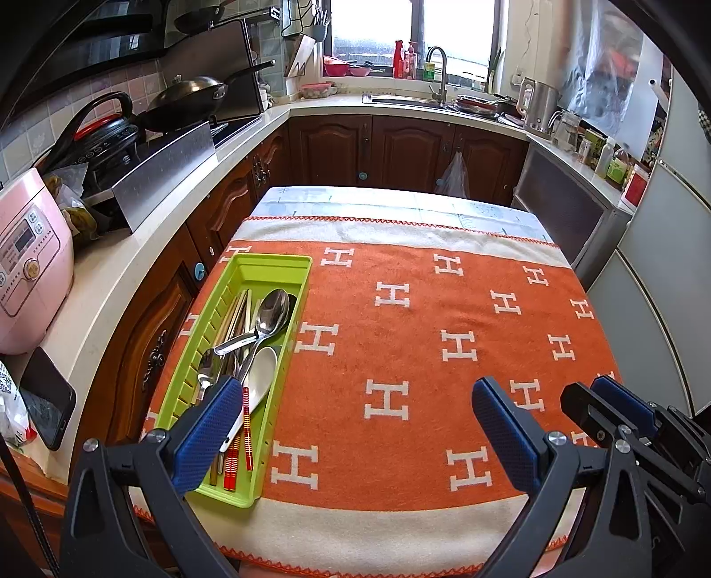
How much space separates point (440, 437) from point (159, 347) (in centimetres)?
44.1

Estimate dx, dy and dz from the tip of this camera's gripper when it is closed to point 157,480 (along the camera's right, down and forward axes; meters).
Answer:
(-0.052, 0.013, -0.084)

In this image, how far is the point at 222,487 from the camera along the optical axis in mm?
201

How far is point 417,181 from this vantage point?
1.166m

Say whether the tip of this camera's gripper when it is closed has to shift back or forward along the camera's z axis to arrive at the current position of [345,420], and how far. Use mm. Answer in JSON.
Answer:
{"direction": "forward", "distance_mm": 130}

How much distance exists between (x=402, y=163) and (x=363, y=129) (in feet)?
0.784

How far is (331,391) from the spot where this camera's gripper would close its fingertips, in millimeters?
165

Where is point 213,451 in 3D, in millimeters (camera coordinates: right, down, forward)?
(-52, 56, 80)

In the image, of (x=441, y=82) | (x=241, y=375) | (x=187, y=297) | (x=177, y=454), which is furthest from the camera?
(x=441, y=82)

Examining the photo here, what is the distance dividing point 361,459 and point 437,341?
6.59 inches

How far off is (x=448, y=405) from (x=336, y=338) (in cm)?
15.2

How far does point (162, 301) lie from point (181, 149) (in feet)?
1.025

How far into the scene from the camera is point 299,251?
431mm

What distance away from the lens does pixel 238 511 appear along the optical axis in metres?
0.188

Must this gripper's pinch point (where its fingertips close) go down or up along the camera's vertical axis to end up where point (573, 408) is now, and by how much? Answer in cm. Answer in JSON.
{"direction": "down", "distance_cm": 2.1}

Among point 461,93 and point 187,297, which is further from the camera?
point 461,93

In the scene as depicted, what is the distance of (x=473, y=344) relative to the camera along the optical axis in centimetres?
31.9

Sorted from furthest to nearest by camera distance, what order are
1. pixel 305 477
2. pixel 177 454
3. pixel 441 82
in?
1. pixel 441 82
2. pixel 305 477
3. pixel 177 454

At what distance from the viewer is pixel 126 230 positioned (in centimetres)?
33.4

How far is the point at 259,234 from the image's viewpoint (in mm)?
460

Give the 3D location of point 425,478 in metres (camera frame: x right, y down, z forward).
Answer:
(0.070, 0.170, 0.218)

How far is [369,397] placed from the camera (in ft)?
0.911

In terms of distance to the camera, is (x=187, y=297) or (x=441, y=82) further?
(x=441, y=82)

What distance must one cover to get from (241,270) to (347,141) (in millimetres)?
936

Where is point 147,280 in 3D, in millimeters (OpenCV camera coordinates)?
(-322, -33, 337)

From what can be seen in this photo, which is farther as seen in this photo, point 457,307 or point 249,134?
point 249,134

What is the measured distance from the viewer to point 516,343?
0.318 metres
